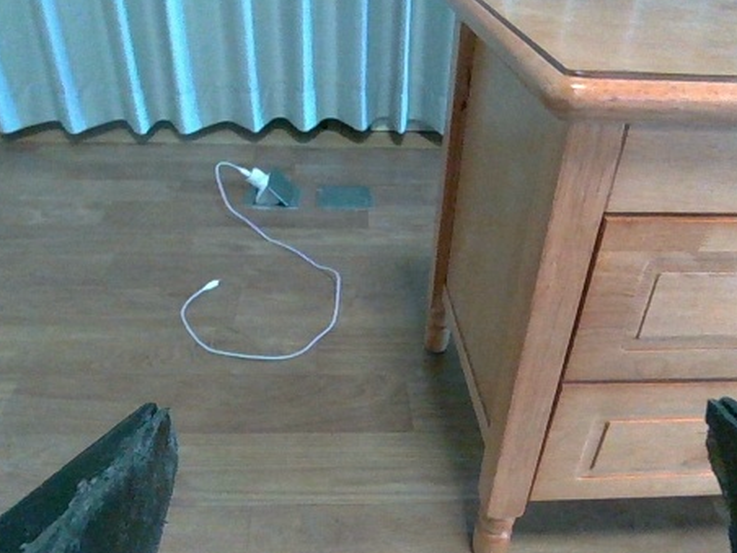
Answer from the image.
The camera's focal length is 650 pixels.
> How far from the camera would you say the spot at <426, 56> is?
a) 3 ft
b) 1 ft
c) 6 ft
c
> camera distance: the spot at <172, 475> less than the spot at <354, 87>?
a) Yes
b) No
a
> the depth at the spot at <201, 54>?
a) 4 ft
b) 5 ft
b
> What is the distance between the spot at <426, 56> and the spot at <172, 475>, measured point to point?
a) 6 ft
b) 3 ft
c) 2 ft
a
